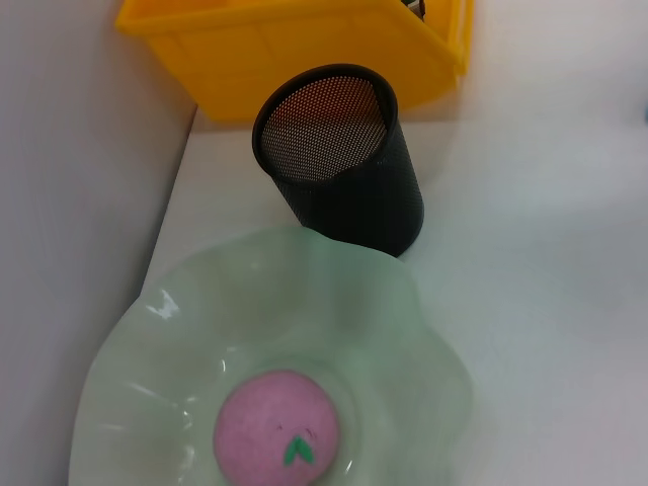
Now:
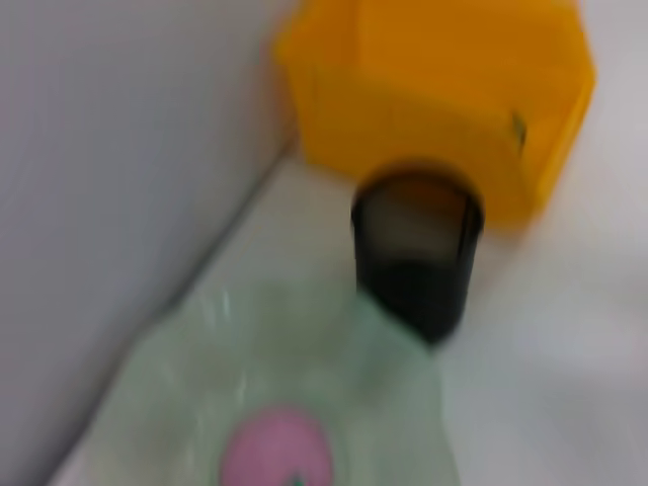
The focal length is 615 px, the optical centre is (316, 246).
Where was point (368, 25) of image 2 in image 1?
out of view
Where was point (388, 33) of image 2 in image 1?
out of view
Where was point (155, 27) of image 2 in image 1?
out of view
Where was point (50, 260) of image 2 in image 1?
out of view
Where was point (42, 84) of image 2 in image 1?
out of view
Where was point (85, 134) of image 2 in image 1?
out of view
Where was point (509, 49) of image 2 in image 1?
out of view
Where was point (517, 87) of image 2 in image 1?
out of view
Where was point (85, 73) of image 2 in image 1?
out of view
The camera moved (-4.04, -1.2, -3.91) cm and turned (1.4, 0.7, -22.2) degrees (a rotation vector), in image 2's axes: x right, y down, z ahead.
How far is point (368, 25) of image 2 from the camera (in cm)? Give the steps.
Match in image 1: out of view, so can't triangulate
Depth by eye ≈ 56.8 cm
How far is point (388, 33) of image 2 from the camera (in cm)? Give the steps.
Match in image 1: out of view, so can't triangulate
Depth by eye ≈ 56.5 cm
